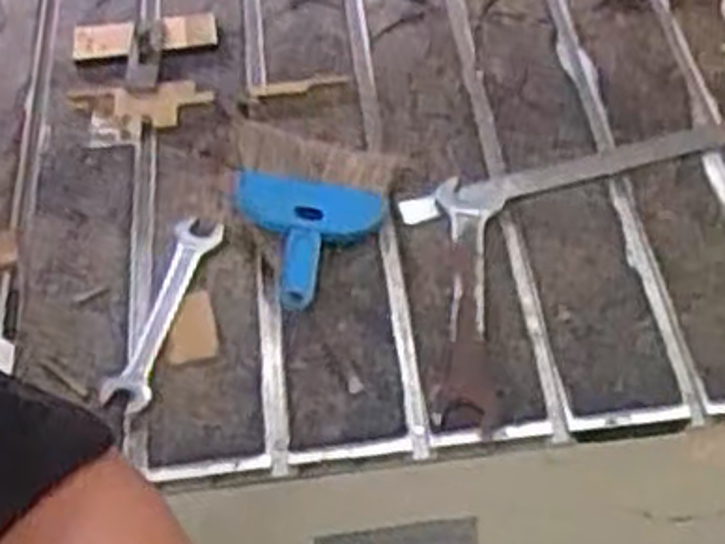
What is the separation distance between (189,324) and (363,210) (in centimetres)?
16.9

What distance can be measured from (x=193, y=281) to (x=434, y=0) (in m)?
0.420

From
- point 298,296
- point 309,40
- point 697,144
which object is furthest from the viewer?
point 309,40

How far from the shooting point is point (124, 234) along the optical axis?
1051 mm

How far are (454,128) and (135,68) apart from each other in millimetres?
308

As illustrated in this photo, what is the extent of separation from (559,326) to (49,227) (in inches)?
17.12

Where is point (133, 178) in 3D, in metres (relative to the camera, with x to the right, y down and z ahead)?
(-0.196, -0.080, 1.084)

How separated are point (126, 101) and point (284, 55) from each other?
15.6cm

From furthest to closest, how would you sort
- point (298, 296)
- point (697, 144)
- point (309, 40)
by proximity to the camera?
point (309, 40) → point (697, 144) → point (298, 296)

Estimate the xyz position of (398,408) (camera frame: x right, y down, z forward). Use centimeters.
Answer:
(2.6, 9.8, 90.2)

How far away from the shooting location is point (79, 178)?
1.096m

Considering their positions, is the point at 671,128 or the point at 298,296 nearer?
the point at 298,296

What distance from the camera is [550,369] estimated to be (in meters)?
0.923

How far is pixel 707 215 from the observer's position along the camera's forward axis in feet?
3.355

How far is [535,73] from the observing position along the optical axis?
1167 mm

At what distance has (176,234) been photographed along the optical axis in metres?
1.049

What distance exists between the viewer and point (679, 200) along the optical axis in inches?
40.88

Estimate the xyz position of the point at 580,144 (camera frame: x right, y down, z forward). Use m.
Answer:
(0.191, -0.112, 1.087)

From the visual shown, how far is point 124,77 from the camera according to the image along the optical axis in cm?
117.7

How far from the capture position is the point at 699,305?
95.3 cm

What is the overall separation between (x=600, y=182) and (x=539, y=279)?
11.8 cm

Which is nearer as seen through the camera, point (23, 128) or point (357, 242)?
point (357, 242)

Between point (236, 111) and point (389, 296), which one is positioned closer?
point (389, 296)
